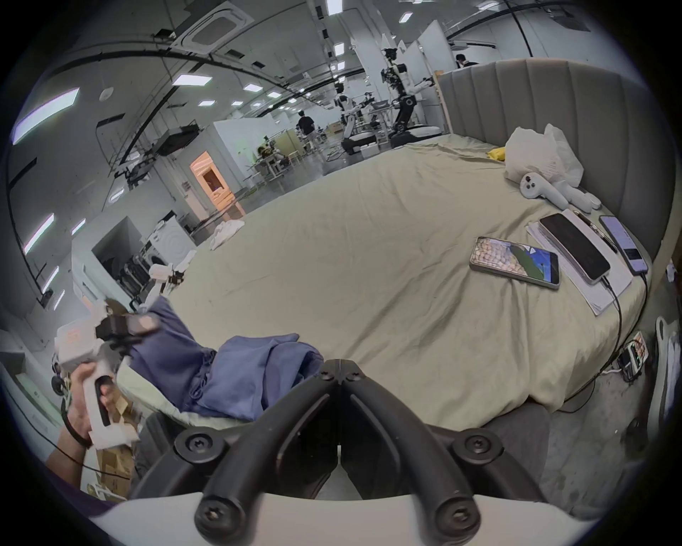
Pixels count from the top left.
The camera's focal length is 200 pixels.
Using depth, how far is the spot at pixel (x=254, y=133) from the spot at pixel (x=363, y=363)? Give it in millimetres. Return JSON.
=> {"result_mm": 8289}
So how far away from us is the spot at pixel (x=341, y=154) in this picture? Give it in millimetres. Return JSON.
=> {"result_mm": 4133}
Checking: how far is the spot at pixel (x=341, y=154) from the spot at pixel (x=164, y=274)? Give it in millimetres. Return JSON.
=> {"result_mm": 4410}
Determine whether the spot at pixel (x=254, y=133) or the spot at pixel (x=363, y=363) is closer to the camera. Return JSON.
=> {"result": "spot at pixel (x=363, y=363)"}
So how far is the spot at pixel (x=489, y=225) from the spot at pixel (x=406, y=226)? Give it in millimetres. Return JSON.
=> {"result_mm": 172}
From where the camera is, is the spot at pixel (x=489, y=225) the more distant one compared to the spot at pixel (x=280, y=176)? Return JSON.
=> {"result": false}
